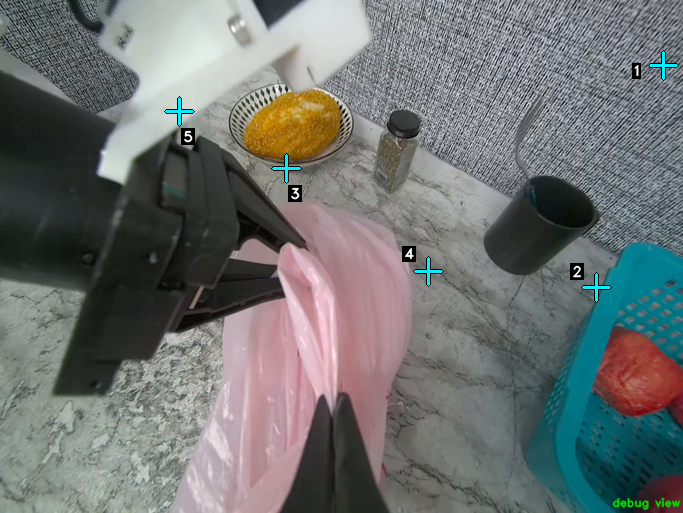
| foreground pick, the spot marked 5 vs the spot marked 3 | spot marked 5 |
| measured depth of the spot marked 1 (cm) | 32.6 |
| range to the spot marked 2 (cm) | 40.4 |
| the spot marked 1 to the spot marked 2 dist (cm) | 25.3 |
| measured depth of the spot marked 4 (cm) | 39.9 |
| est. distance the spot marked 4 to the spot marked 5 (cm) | 36.4 |
